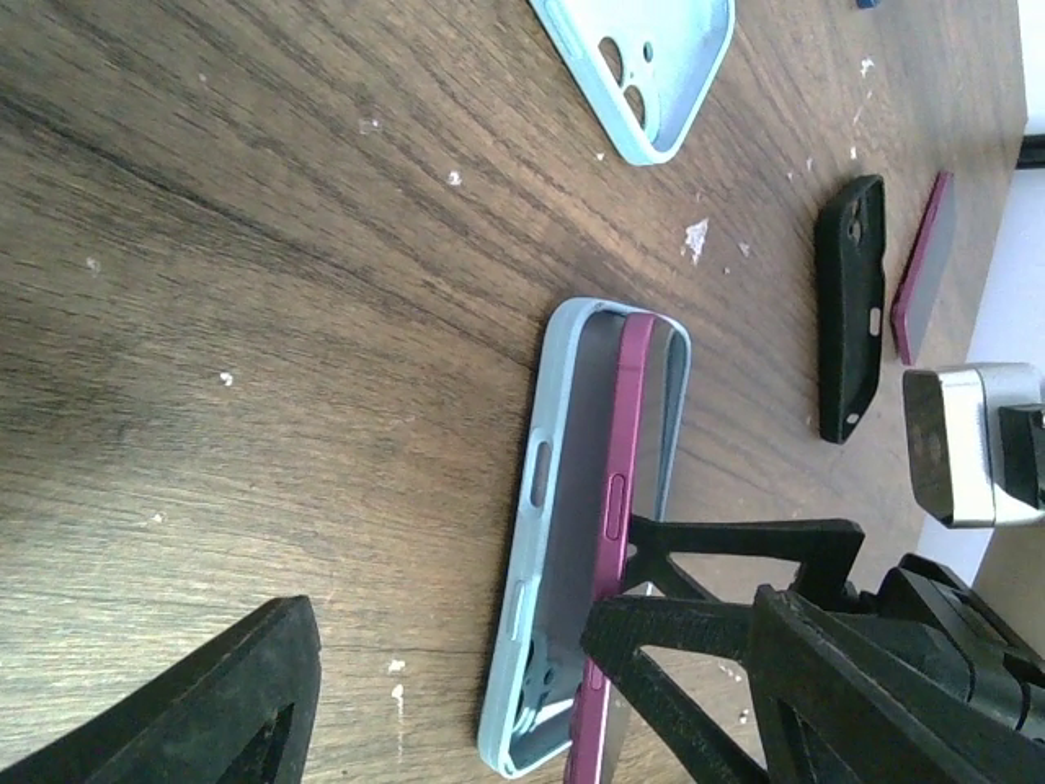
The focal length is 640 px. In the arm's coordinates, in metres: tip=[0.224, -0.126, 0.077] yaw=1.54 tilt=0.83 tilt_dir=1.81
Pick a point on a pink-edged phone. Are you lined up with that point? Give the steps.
Pink-edged phone: pixel (637, 335)
Where the gripper would land if lowered straight down: (300, 503)
Offset right in the picture: about 0.086 m
Offset up in the picture: about 0.031 m
Picture right, in the arm's axes = (cos(yaw), sin(yaw)) = (cos(1.54), sin(1.54)) = (0.031, 1.000)
Picture up, in the arm's axes = (-sin(yaw), cos(yaw)) = (-1.000, 0.031)
Move = offset right * picture right + offset up * picture up = 0.086 * (0.031, 1.000) + 0.031 * (-1.000, 0.031) = (-0.028, 0.087) m
New position = tip + move = (0.224, -0.126) + (-0.028, 0.087) = (0.196, -0.039) m
Distance to move = sqrt((-0.028)^2 + 0.087^2) = 0.091 m
Lined up (within 0.02 m)? 0.091 >= 0.02, so no
